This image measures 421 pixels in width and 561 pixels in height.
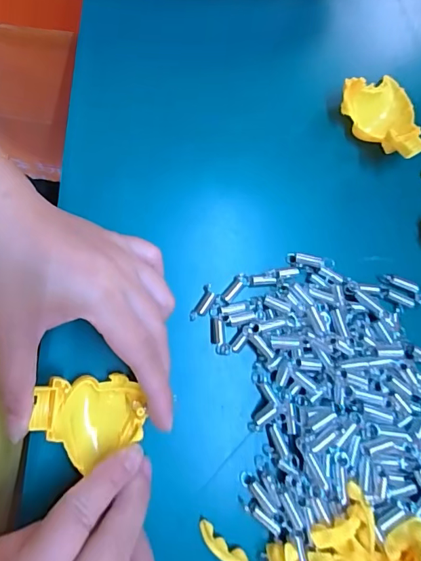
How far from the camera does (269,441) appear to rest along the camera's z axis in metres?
0.30

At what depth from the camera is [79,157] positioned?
0.56 metres

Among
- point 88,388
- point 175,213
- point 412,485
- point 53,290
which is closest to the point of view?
point 53,290

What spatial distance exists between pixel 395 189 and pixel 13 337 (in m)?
0.27

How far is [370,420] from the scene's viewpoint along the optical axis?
0.967ft

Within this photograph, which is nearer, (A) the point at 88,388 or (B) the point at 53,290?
(B) the point at 53,290

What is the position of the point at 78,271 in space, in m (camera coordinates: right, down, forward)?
(-0.072, -0.006, 0.227)

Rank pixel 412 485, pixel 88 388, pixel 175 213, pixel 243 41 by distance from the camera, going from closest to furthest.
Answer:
pixel 88 388 < pixel 412 485 < pixel 243 41 < pixel 175 213

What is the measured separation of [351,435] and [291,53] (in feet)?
1.09

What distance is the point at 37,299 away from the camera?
0.23 metres

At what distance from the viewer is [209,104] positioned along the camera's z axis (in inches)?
18.88

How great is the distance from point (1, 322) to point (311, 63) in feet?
1.27

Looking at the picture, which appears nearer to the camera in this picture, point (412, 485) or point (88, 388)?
point (88, 388)

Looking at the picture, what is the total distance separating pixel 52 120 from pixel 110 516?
45.9cm

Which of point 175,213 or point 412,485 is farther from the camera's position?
point 175,213

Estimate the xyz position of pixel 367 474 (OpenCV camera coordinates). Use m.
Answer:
(0.075, 0.093, 0.289)

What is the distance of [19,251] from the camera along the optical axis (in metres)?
0.22

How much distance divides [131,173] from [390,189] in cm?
33.4

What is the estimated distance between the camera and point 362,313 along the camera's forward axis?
12.32 inches

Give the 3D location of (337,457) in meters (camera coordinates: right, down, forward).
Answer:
(0.061, 0.086, 0.288)

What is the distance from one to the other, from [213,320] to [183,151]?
30.2 centimetres

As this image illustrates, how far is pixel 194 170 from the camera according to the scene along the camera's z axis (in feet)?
1.80

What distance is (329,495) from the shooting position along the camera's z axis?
289 millimetres
